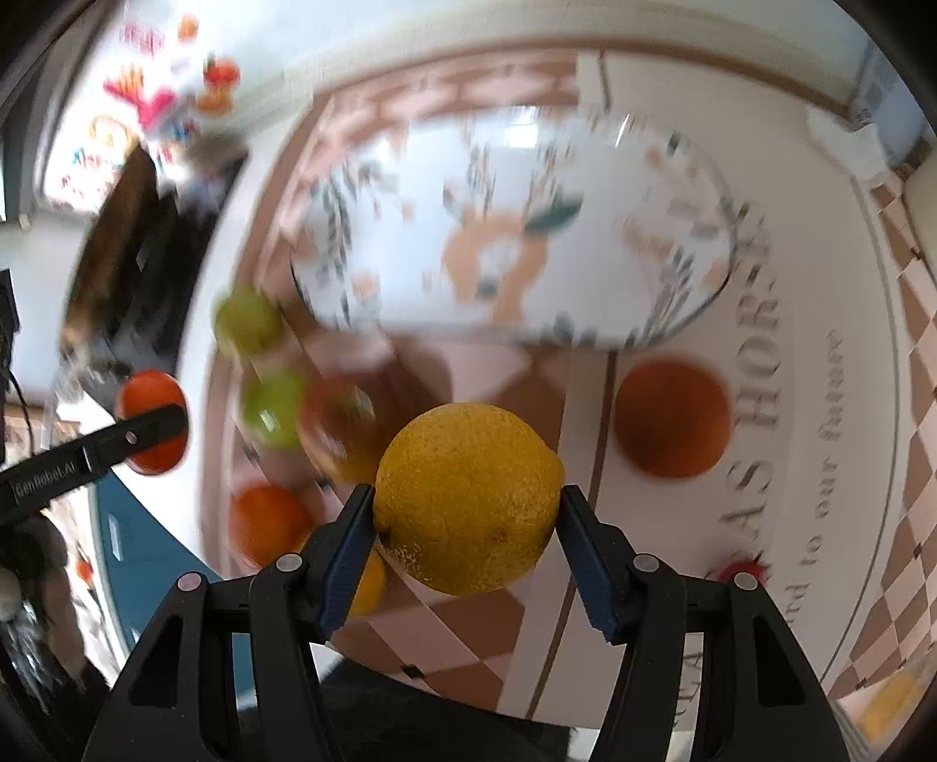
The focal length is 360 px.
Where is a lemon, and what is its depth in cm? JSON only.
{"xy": [467, 498], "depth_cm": 8.9}
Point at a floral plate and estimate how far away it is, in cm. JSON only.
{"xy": [532, 225], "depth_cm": 18.2}
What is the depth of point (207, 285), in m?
0.299
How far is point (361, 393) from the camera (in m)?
0.158
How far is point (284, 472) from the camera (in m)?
0.228
